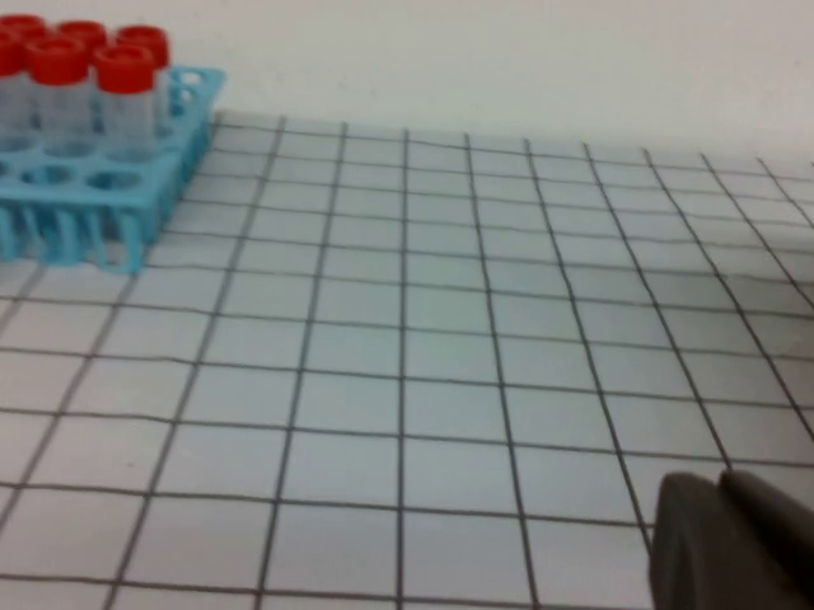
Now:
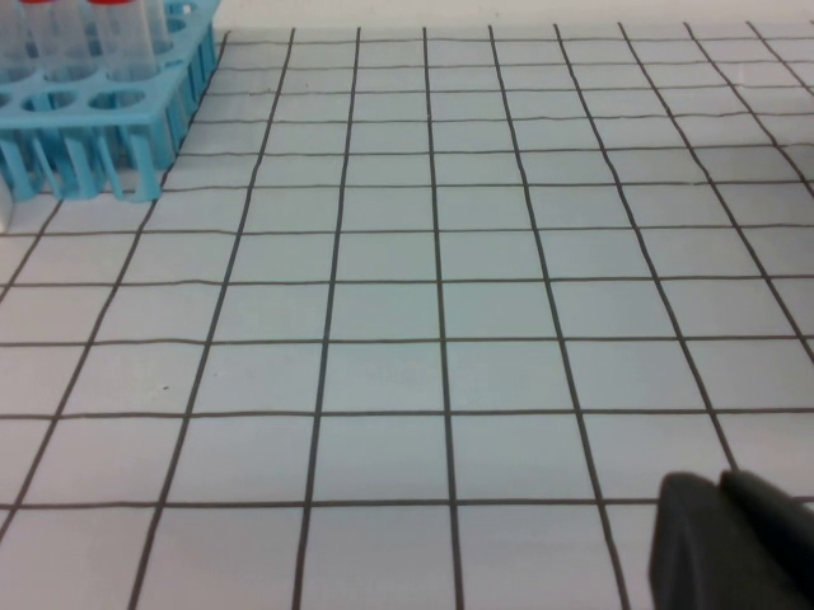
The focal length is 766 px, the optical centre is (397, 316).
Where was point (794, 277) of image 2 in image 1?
[726, 404]
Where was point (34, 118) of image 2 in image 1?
[31, 191]
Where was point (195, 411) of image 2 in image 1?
[157, 490]
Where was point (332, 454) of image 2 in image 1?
[286, 543]
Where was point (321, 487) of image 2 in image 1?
[273, 576]
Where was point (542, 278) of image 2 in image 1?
[497, 384]
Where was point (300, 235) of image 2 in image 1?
[273, 321]
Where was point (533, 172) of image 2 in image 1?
[496, 279]
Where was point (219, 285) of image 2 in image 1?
[190, 364]
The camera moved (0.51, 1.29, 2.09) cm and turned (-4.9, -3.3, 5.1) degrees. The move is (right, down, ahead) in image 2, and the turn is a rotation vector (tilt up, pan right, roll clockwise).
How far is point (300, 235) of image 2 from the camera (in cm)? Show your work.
In image 1: (273, 321)
Lens distortion: small
Without the rotation = (273, 321) rotated by (4.9, 3.3, -5.1) degrees = (316, 265)
Parallax in y = 265 - 235 = 30 px
Pixels from centre = 265 - 316 = -51 px
Depth = (focal length × move down - pixels from centre × move ahead) / parallax = (766 × 1.29 - (-51) × 2.09) / 30 = (988.14 - (-106.59)) / 30 = 1094.73 / 30 = 36.5 cm
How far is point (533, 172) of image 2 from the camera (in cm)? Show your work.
In image 1: (496, 279)
Lens distortion: small
Without the rotation = (496, 279) rotated by (4.9, 3.3, -5.1) degrees = (536, 202)
Parallax in y = 202 - 172 = 30 px
Pixels from centre = 202 - 316 = -114 px
Depth = (focal length × move down - pixels from centre × move ahead) / parallax = (766 × 1.29 - (-114) × 2.09) / 30 = (988.14 - (-238.26)) / 30 = 1226.4 / 30 = 40.9 cm
